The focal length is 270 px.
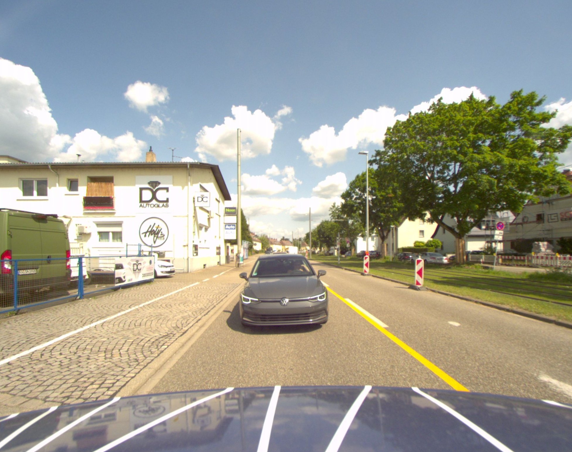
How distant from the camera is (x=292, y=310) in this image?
4.57 m

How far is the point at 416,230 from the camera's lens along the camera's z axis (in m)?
60.8

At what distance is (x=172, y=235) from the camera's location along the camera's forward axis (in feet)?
57.9

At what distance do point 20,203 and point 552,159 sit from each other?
37.1 meters

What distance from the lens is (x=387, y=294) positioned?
9769mm

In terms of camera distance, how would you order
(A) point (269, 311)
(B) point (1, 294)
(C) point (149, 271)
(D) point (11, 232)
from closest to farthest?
1. (A) point (269, 311)
2. (B) point (1, 294)
3. (D) point (11, 232)
4. (C) point (149, 271)

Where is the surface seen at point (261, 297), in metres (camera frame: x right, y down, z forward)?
(-0.46, 1.33, 4.85)

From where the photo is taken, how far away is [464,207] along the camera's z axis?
20.0m

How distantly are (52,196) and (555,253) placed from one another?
139 feet

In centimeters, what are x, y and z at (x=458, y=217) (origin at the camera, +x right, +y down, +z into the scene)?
(1455, -61, 2335)

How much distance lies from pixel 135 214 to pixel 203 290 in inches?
401

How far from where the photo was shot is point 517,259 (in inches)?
1038

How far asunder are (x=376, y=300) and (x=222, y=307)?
4.85 m

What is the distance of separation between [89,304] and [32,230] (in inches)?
99.9

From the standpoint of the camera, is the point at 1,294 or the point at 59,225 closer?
the point at 1,294

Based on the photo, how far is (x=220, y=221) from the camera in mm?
26170

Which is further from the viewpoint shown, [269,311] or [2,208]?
[2,208]

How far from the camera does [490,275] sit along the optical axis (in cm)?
1723

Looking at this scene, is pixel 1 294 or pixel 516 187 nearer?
pixel 1 294

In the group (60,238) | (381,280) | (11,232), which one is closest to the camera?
(11,232)

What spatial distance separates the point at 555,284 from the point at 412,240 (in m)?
50.4

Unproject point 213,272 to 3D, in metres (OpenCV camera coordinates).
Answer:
(-5.23, 3.33, 18.69)

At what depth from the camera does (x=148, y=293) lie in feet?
32.4
